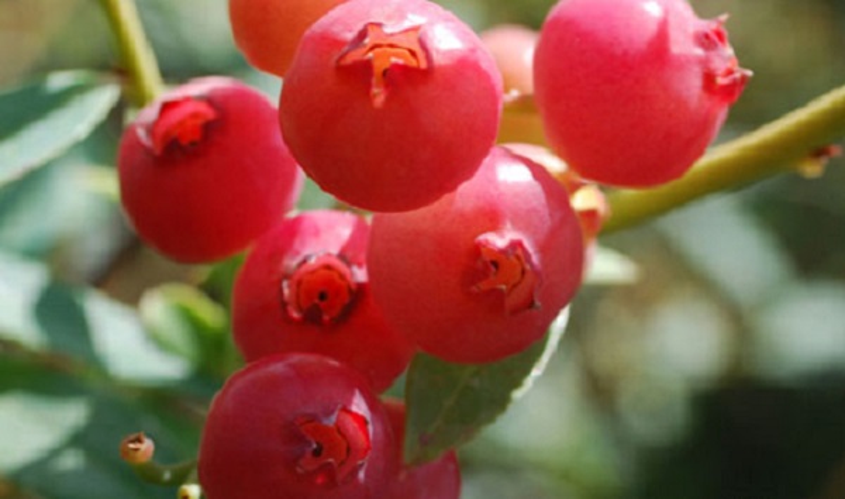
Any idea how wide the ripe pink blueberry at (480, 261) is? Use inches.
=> 0.5 in.
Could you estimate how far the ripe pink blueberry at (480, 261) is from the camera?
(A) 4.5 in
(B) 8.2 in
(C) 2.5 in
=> A
